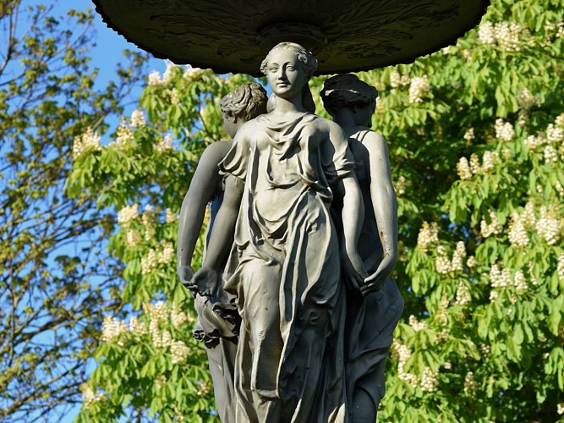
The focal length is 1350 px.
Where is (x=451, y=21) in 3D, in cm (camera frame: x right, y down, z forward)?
(105, -118, 838)

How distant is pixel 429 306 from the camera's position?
15570 mm

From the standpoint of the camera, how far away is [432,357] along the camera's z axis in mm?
14727

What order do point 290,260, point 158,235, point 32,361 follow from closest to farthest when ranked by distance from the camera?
1. point 290,260
2. point 158,235
3. point 32,361

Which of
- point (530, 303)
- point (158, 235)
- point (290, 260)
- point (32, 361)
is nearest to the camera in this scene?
point (290, 260)

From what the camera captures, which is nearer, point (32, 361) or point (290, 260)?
point (290, 260)

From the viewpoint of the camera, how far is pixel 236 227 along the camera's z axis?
23.7 feet

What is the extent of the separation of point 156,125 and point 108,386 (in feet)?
14.0

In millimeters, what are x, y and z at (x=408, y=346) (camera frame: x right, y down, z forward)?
(1397, 1486, 14875)

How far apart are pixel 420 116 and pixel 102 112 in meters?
9.21

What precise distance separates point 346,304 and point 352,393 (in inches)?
18.7

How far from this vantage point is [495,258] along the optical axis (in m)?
15.6

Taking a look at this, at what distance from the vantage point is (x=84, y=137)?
17.8 m

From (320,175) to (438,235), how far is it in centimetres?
965

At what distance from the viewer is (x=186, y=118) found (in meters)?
17.9

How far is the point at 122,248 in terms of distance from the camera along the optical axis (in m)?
17.4

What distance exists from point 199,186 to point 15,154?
1624cm

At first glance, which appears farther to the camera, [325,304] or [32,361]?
[32,361]

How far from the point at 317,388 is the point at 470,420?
8.13 metres

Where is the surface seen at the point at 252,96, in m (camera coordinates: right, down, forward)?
(-0.17, -0.67, 7.88)

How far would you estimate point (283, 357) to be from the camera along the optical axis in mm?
6867

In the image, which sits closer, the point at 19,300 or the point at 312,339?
the point at 312,339

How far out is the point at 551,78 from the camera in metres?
16.7
